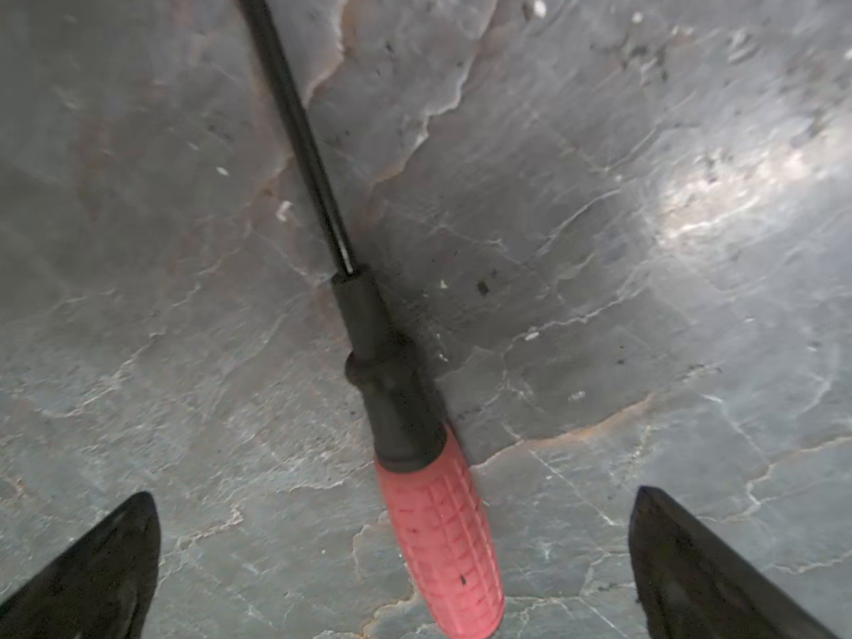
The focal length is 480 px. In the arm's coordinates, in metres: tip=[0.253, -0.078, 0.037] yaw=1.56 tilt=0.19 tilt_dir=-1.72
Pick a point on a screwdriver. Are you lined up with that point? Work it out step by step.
Screwdriver: at (437, 514)
Spot straight below the gripper: (405, 463)
Gap right in the picture ~ 0.008 m
Gap up in the picture ~ -0.010 m
Picture right, in the arm's axes = (cos(yaw), sin(yaw)) = (cos(1.56), sin(1.56)) = (0.011, 1.000)
Picture up, in the arm's axes = (-sin(yaw), cos(yaw)) = (-1.000, 0.011)
Move = gap right * picture right + gap up * picture up = 0.008 * (0.011, 1.000) + (-0.010) * (-1.000, 0.011) = (0.010, 0.008) m
New position = tip + move = (0.253, -0.078) + (0.010, 0.008) = (0.263, -0.070) m
Length of the move = sqrt(0.010**2 + 0.008**2) = 0.013 m
Lined up (within 0.02 m)? 0.013 < 0.02, so yes
